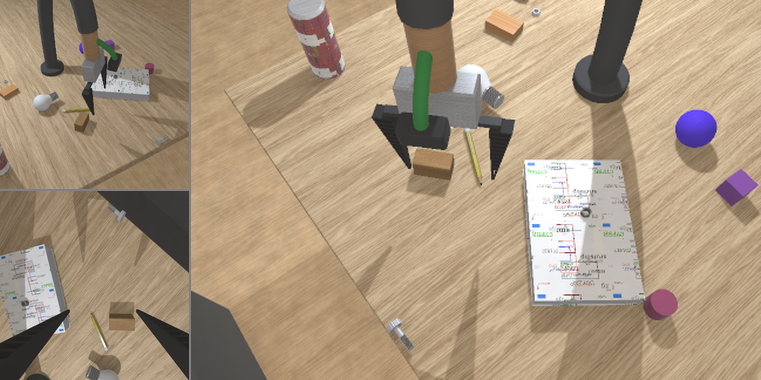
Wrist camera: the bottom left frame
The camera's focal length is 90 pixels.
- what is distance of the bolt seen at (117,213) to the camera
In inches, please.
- The distance from the camera to the bolt seen at (117,213) is 8.1 inches.
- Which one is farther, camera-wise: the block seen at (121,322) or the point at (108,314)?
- Ranking the block seen at (121,322) and the point at (108,314) by depth, the farther comes out as the point at (108,314).
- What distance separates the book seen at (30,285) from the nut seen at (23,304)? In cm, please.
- From the book seen at (30,285) to the nut seen at (23,304) it is 4.7 centimetres.
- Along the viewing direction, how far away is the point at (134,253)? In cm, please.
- In camera coordinates, the point at (134,253) has a depth of 21.3 centimetres.
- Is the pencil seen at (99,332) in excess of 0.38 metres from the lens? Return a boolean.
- False
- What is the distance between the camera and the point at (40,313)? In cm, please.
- In camera coordinates, the point at (40,313) has a depth of 22.5 centimetres.
